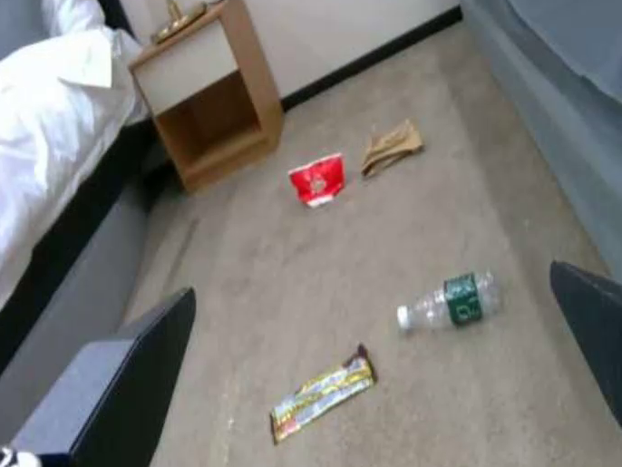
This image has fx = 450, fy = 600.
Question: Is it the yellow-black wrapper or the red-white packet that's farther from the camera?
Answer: For the yellow-black wrapper versus the red-white packet, the deeper object is the red-white packet.

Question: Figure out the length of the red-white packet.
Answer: At its longest, the red-white packet measures roughly 0.152m.

